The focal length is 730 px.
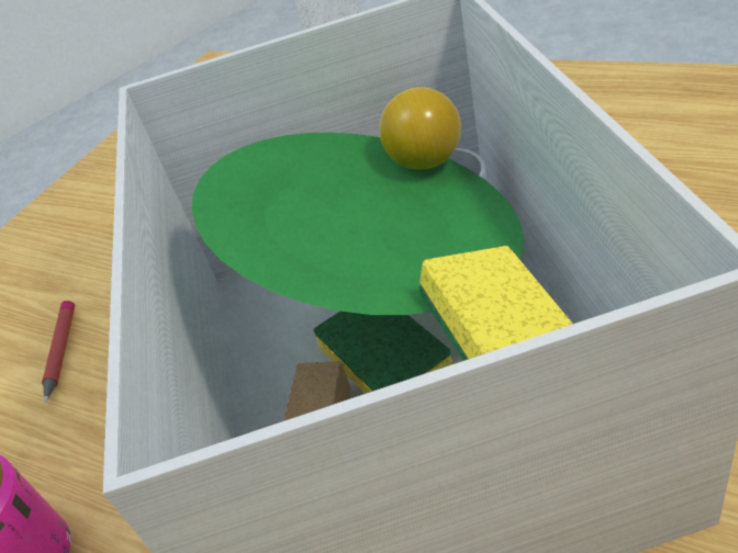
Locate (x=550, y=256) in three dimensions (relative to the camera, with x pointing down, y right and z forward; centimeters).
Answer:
(-1.7, 15.0, 60.4)

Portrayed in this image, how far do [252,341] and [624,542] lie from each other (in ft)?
1.168

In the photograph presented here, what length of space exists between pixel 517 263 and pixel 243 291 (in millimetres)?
337

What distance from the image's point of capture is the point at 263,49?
1.988 ft

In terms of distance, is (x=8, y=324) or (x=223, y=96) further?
(x=8, y=324)

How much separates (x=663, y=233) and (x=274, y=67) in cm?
36.2

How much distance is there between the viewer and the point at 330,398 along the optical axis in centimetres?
55.1

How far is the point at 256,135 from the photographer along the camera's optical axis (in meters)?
0.653

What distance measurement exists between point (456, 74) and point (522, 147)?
120 mm

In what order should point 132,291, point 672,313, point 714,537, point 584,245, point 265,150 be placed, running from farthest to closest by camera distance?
point 265,150 > point 584,245 > point 714,537 > point 132,291 > point 672,313

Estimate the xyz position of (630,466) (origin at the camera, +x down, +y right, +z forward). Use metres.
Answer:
(0.102, 0.140, 0.391)

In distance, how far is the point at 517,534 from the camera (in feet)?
1.337

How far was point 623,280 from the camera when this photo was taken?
470 mm

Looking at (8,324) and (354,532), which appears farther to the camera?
(8,324)

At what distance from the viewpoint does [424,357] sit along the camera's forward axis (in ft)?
1.883

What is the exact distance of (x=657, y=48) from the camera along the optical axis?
7.955 ft

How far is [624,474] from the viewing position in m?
0.395
